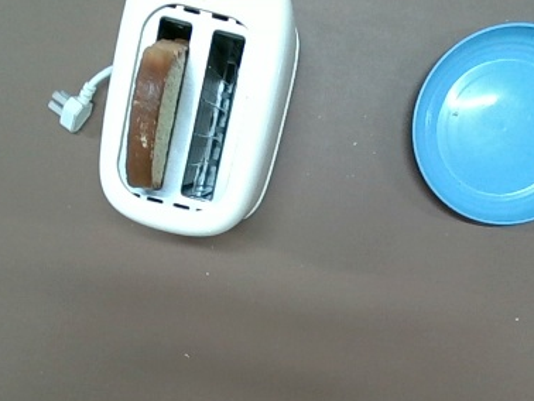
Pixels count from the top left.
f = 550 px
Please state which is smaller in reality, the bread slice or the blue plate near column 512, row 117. bread slice
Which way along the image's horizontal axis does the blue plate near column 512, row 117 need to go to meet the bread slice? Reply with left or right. left
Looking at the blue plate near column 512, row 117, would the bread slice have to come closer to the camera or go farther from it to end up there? farther
